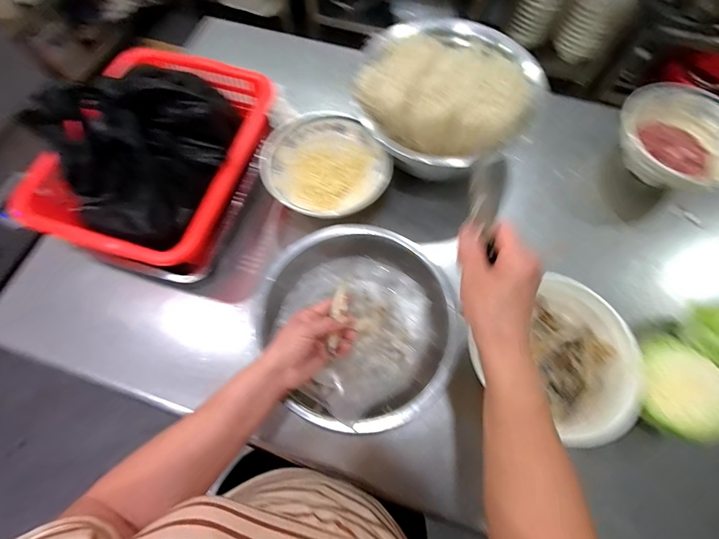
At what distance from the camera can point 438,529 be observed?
0.62 metres

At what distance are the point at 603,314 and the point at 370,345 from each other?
0.35 m

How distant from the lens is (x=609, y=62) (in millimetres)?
1515

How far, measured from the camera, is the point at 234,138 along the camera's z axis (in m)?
0.55

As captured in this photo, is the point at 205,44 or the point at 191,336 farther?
the point at 205,44

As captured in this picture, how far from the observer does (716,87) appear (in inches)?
58.19

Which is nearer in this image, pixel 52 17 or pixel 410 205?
pixel 410 205

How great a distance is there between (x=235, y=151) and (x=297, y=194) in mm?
132

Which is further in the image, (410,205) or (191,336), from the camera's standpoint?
(191,336)

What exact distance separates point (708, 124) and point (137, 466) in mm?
1004

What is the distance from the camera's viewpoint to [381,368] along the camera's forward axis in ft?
1.52

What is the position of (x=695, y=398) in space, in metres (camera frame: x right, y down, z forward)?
(0.440, 0.168, 0.441)

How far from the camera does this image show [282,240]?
0.62 m

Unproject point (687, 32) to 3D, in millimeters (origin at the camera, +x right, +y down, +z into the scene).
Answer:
(1385, -1003, 1425)

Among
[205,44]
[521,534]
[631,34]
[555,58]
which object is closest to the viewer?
[521,534]

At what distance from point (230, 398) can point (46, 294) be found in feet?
1.58

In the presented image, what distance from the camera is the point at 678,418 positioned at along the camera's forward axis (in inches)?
16.65

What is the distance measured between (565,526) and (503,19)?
6.263 ft

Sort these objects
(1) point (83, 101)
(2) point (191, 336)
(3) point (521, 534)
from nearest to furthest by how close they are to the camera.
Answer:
1. (3) point (521, 534)
2. (1) point (83, 101)
3. (2) point (191, 336)

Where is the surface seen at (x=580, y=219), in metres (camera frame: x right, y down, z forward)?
(0.407, -0.093, 0.621)

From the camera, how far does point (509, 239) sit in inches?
11.18

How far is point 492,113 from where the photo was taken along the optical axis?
54.9 cm

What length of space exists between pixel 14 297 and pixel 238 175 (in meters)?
0.44
